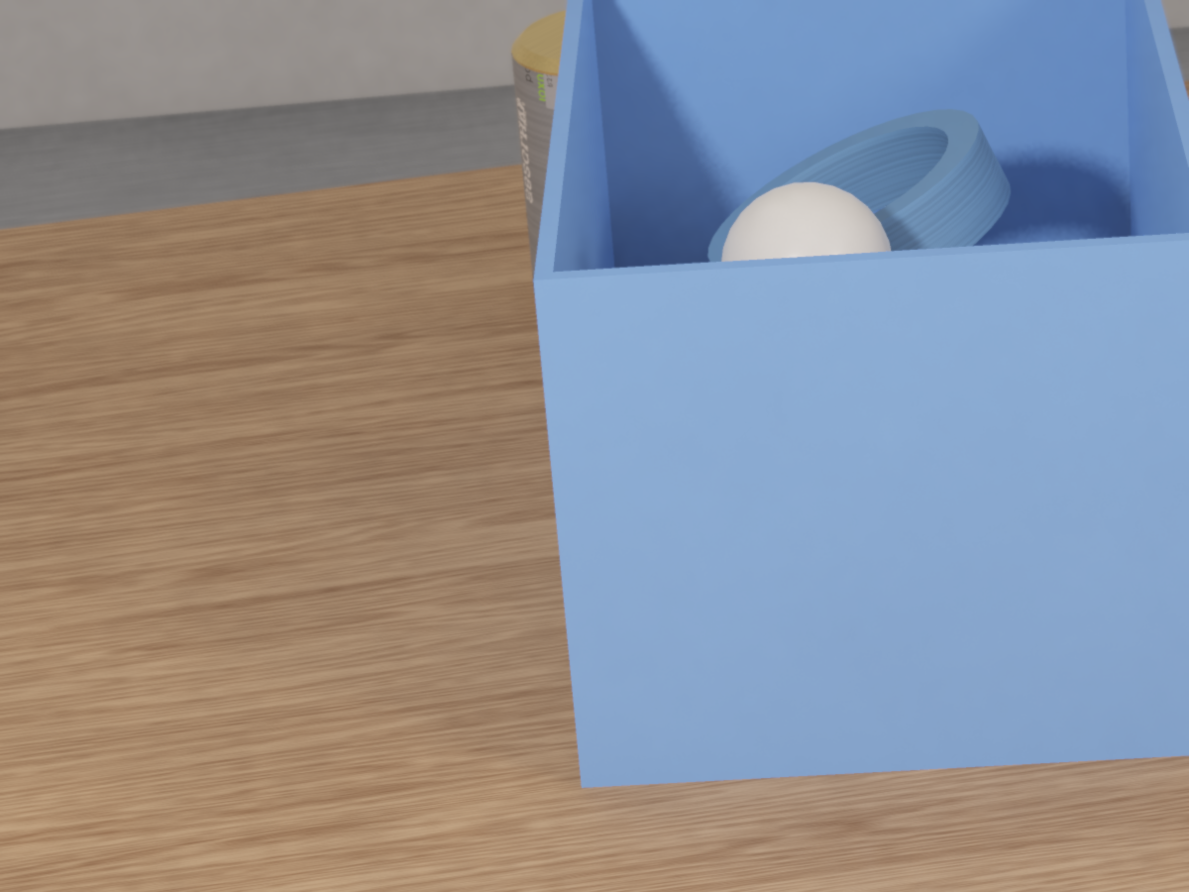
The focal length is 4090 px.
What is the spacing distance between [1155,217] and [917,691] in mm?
217

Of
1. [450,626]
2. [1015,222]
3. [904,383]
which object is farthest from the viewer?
[1015,222]

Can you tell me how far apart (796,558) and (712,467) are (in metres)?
0.039

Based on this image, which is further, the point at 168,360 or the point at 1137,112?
the point at 168,360

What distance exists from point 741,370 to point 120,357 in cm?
45.5

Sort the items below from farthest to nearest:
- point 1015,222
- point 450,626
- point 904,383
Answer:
point 1015,222 → point 450,626 → point 904,383

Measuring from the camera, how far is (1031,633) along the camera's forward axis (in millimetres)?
1231

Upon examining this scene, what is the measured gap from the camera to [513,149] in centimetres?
364.7

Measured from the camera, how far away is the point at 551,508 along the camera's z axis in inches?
56.60

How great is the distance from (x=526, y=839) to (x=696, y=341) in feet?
0.533

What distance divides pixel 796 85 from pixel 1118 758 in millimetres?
329

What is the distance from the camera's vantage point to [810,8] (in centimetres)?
145.8

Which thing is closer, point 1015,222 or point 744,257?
point 744,257

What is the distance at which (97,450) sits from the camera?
4.964 feet

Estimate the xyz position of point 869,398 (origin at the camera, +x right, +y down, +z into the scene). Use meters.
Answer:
(0.081, -0.014, 1.199)

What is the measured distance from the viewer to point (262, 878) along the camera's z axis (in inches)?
48.23

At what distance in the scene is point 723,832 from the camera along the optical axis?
48.34 inches

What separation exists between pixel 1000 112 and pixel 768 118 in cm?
8.3

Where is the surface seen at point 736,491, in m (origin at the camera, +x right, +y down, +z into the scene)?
(0.042, 0.013, 1.214)

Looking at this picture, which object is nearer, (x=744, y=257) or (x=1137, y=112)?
(x=744, y=257)

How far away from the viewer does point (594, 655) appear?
4.064 ft

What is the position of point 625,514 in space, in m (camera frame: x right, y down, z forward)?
(0.009, 0.021, 1.218)

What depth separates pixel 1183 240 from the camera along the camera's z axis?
3.853 ft
